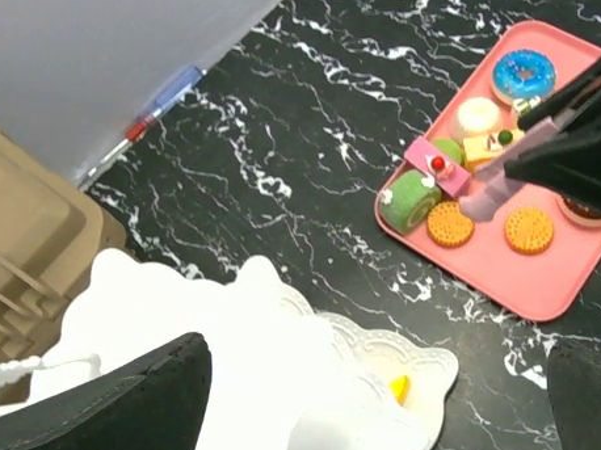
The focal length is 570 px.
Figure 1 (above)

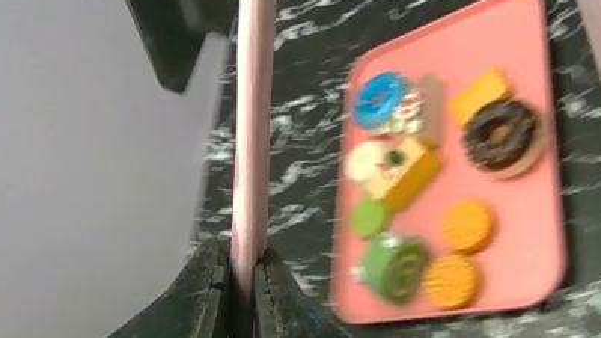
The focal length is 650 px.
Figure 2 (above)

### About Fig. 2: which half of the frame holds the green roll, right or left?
right

